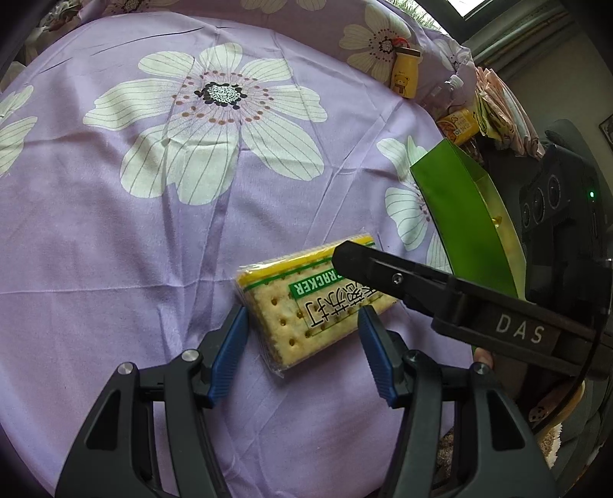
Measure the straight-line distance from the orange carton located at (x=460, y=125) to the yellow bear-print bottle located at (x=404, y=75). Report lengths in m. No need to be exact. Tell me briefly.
roughly 0.23 meters
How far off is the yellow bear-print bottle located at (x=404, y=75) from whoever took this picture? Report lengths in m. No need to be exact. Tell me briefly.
About 0.43 meters.
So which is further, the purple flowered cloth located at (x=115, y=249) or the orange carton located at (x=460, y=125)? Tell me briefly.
The orange carton is the more distant one.
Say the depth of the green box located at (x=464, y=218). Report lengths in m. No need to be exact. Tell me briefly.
About 0.23 meters.
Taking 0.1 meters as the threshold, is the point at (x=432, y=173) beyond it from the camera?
Yes
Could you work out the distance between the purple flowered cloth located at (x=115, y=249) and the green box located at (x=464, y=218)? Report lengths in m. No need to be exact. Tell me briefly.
About 0.32 meters.
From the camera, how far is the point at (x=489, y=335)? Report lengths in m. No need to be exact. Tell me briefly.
0.06 meters or so.
